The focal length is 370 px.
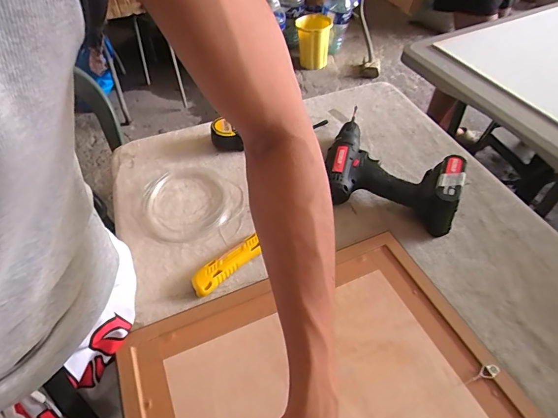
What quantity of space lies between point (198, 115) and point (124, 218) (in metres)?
1.70

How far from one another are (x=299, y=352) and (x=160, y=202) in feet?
1.32

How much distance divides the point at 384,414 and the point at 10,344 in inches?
13.81

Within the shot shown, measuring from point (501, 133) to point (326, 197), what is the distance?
158.4 cm

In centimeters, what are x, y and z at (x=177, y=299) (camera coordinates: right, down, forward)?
(-13.4, 12.1, 49.1)

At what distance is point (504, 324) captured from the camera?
44.7 cm

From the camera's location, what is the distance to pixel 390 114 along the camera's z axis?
2.503 feet

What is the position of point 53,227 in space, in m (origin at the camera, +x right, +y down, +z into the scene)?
(-0.175, 0.014, 0.286)

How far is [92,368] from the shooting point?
1.395 ft

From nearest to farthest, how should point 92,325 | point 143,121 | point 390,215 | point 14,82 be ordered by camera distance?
point 14,82
point 92,325
point 390,215
point 143,121

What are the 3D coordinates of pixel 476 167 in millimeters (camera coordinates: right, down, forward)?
(335, -71, 627)

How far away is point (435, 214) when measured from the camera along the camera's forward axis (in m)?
0.52

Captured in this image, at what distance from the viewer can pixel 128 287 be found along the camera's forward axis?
1.481 ft

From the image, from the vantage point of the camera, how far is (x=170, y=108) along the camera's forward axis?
223.1 cm

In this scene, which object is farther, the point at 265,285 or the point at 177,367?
the point at 265,285

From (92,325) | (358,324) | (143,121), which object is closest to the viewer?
(92,325)

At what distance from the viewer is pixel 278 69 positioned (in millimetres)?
267

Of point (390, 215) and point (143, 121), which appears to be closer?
point (390, 215)

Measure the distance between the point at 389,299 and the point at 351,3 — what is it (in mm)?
2456

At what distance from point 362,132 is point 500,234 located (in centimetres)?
30.4

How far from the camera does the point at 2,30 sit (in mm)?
155

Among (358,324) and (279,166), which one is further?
(358,324)

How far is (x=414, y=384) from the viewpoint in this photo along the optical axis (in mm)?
392
